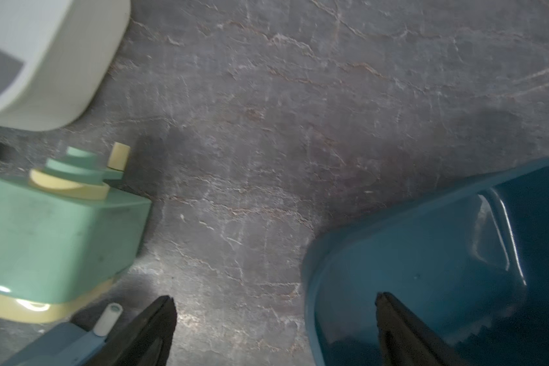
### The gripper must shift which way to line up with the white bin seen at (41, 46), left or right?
Left, as far as I can tell.

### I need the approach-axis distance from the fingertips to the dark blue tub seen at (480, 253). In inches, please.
4.5in in the pointing direction.

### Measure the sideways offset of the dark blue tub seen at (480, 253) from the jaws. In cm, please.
About 21.5cm right, I think.

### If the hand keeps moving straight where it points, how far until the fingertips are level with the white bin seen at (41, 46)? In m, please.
0.080m along the approach axis.

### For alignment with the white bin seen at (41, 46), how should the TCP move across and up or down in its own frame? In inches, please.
It's 5.2in left and 3.9in up in the gripper's frame.

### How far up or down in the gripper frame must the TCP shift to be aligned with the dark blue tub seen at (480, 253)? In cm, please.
Move the gripper 7.0cm down.

